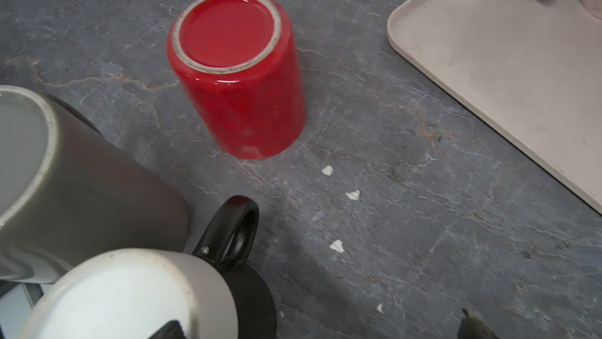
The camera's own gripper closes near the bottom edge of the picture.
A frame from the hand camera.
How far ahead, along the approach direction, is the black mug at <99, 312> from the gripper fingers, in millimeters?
8 mm or so.

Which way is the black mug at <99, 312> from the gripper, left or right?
That's left.

